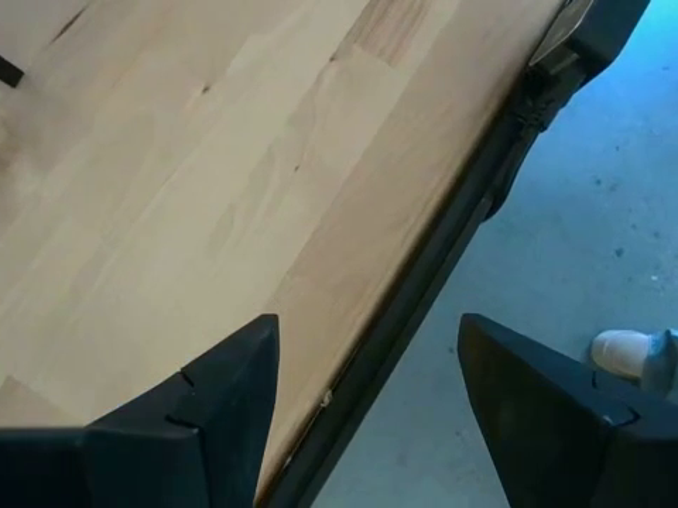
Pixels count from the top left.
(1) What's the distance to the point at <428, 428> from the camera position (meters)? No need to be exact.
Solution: The camera is 1.02 meters from the point at <428, 428>.
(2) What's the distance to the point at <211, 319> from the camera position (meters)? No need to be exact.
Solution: The camera is 0.25 meters from the point at <211, 319>.
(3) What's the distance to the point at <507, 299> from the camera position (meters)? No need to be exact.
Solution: The camera is 1.09 meters from the point at <507, 299>.
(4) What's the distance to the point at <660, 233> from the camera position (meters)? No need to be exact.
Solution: The camera is 1.15 meters from the point at <660, 233>.
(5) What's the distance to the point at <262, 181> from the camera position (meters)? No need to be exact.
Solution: The camera is 0.26 meters from the point at <262, 181>.
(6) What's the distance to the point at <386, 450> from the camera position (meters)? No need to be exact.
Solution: The camera is 1.01 meters from the point at <386, 450>.
